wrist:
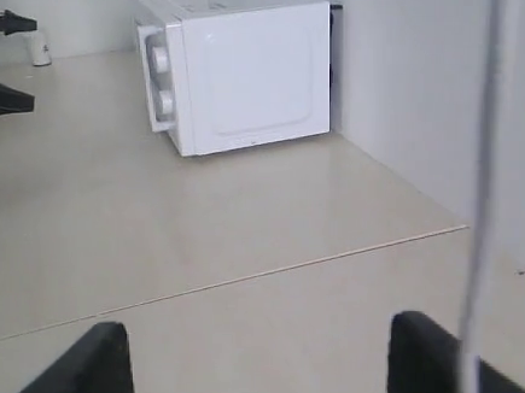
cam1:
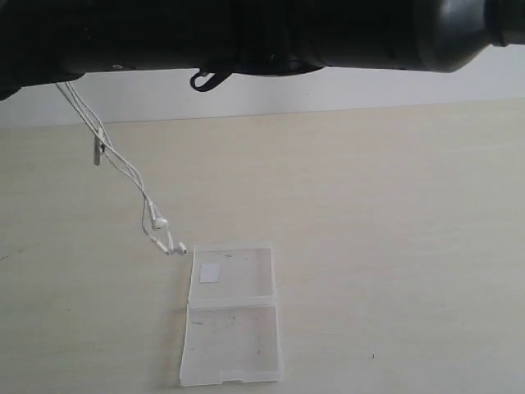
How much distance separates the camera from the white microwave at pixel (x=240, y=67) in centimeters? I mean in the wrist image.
approx. 107.2 cm
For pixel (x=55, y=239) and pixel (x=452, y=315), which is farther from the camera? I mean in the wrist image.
pixel (x=55, y=239)
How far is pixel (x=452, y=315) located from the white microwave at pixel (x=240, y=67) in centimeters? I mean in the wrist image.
approx. 59.4 cm
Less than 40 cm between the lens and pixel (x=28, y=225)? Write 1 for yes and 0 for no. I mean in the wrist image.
0
